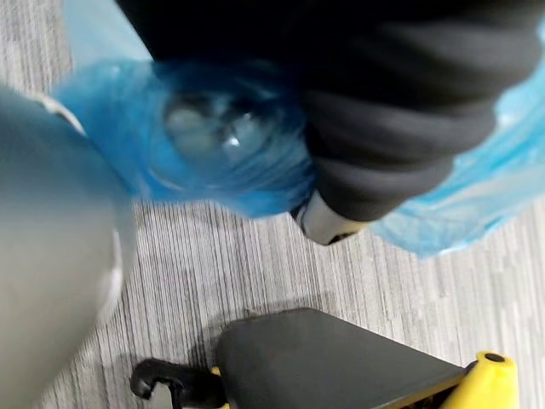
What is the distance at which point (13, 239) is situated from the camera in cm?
11.1

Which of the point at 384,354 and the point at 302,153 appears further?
the point at 384,354

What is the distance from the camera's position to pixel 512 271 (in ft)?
3.805

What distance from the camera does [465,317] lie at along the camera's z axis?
3.198 feet

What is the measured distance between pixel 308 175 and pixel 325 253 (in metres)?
0.614

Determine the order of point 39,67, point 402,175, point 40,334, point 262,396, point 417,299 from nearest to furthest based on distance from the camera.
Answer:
point 402,175, point 40,334, point 262,396, point 39,67, point 417,299

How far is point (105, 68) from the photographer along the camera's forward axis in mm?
114

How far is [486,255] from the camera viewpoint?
106.6cm

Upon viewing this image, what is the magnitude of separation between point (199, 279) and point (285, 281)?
0.204 m

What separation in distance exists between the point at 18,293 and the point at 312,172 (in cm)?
14.3

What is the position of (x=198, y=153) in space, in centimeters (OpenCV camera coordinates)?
(-3.1, -2.1, 9.5)

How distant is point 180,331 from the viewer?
514 mm

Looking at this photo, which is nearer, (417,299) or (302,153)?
(302,153)

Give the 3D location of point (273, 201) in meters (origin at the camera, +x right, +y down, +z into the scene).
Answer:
(-0.003, -0.004, 0.108)

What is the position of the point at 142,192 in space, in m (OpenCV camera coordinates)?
(-0.078, -0.010, 0.145)

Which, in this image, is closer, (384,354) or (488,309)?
(384,354)

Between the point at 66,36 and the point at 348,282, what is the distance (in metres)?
0.806

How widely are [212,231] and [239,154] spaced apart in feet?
1.580

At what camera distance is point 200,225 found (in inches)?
21.24

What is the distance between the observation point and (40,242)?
0.396 feet

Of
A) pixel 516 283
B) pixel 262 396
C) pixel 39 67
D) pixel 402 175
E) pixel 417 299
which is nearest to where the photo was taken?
pixel 402 175

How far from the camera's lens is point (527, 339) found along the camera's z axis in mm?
1176

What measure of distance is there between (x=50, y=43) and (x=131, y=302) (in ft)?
1.560
